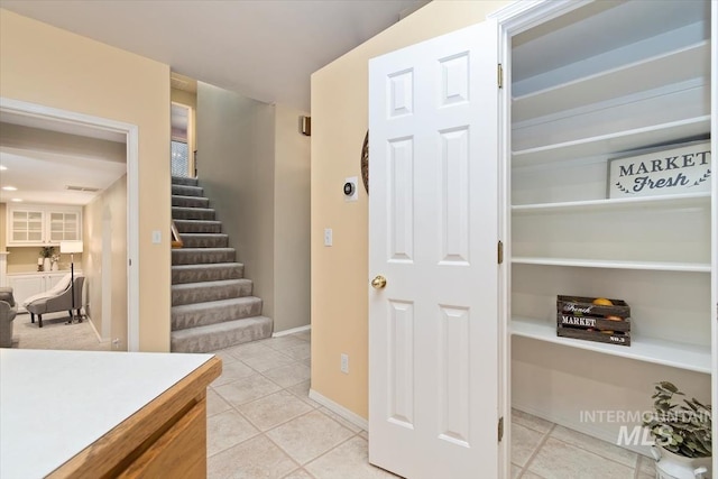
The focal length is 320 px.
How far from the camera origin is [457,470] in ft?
4.72

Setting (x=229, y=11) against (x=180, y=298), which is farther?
(x=180, y=298)

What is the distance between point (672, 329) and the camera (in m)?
1.67

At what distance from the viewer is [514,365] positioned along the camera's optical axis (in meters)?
2.26

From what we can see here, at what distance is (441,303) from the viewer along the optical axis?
1.48 m

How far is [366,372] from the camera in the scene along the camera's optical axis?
2.01 meters

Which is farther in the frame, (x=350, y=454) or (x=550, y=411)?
(x=550, y=411)

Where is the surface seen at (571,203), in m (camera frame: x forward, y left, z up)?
(1.73, -1.15, 0.19)

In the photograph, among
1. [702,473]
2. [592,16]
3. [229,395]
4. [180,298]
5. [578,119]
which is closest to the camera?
[702,473]

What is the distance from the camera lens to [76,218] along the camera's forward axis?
6.91 m

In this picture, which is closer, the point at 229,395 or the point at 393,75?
the point at 393,75

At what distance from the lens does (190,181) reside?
553 cm

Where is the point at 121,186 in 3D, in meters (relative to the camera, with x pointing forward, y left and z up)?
(3.52, 2.61, 0.58)

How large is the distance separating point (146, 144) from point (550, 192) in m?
3.22

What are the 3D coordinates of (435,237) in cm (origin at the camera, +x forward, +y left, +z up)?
(150, -36, 1)

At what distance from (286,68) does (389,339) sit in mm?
2673

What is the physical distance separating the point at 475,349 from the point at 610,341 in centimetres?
84

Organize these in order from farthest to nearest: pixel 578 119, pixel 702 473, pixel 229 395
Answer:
pixel 229 395 → pixel 578 119 → pixel 702 473

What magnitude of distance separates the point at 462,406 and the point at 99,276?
5072 mm

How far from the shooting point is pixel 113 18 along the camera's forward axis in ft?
7.40

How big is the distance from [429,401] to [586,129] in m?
1.84

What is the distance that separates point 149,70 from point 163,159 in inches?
30.1

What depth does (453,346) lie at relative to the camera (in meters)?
1.45
